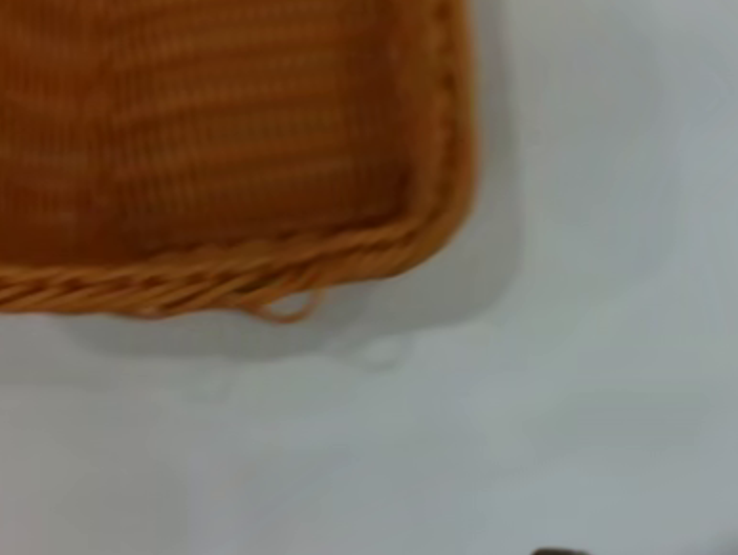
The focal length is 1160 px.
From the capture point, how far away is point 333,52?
1.588 ft

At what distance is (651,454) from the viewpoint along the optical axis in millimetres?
423

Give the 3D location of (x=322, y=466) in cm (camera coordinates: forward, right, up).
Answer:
(44.7, -1.8, -7.3)

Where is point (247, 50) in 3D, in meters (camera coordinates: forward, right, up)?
(0.492, -0.050, 0.094)

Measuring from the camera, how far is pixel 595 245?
0.44 meters

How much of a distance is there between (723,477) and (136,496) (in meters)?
0.22

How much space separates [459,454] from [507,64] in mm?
158

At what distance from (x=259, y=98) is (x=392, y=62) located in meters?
0.06

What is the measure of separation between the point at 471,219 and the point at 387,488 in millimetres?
110

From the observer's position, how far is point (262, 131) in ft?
1.58

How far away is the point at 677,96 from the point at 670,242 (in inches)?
2.33

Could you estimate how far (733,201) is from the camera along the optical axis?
43.9 cm

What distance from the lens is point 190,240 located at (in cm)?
47.7

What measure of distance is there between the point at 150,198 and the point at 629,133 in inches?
7.69

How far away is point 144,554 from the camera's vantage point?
453 mm

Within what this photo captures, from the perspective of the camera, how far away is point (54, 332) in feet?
1.58

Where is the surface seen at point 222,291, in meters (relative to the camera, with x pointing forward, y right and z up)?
(0.380, -0.047, -0.005)

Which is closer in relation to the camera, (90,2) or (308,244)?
(308,244)

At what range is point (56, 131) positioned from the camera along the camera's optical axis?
48.1 centimetres
